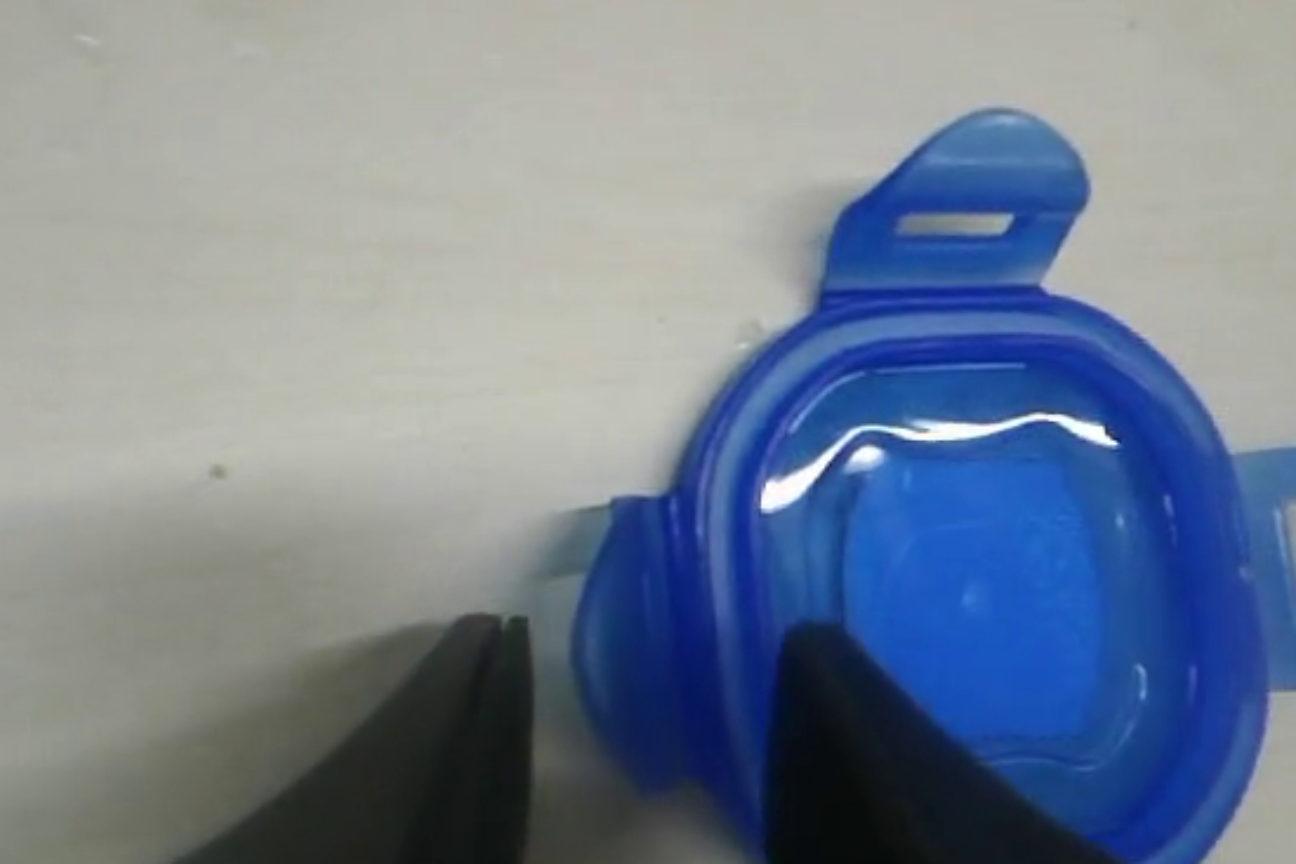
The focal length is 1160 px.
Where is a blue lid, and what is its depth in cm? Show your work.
Position in the image: (962, 472)
Edge pixels: (754, 360), (1218, 832)
Apparent size = √((1218 − 754)² + (832 − 360)²) = 662 px
Physical size ≈ 8.6 cm
Depth = focal length × physical size ÷ apparent size = 1160 × 8.6 ÷ 662 = 15.1 cm
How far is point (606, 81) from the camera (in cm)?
15.4
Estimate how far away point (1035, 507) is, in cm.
15.7
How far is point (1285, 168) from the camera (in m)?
0.182
